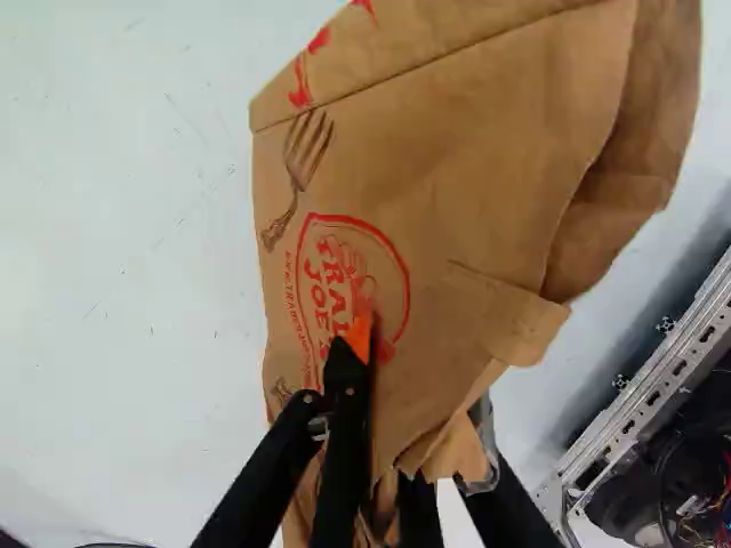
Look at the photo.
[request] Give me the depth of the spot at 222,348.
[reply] 397 millimeters
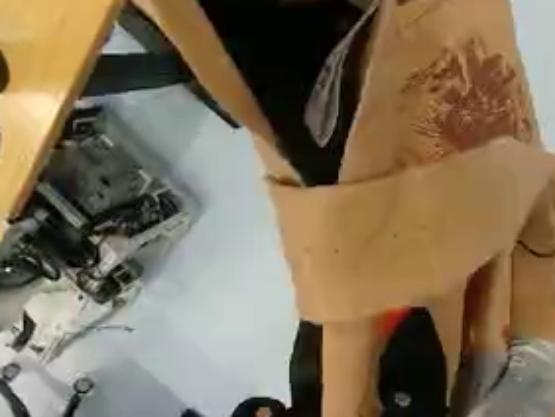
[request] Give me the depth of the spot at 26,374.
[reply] 2184 millimeters
